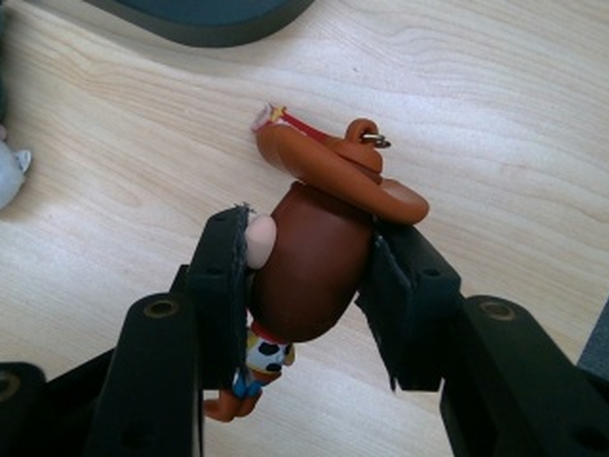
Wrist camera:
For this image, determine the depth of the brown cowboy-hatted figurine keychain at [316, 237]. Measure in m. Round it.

0.09 m

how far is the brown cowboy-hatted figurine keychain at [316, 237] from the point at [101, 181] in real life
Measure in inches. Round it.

8 in

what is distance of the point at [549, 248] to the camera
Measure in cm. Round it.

26 cm

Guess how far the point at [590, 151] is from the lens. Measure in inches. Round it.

10 in

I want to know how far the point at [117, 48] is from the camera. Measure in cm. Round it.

23 cm

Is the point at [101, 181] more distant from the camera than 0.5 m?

no

